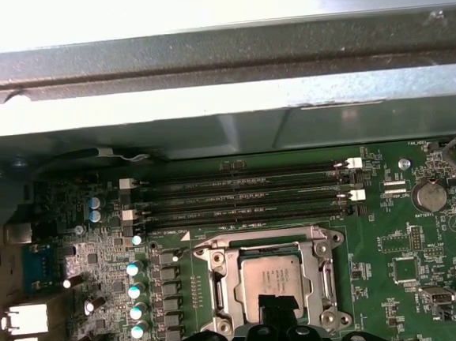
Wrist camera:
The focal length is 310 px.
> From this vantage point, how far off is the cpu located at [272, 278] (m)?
0.205 meters
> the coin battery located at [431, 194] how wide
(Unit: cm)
2.3 centimeters
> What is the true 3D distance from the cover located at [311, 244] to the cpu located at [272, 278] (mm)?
34 millimeters
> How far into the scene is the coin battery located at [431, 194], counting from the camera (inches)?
8.3 inches
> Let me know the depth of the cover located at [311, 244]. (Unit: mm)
207 millimeters
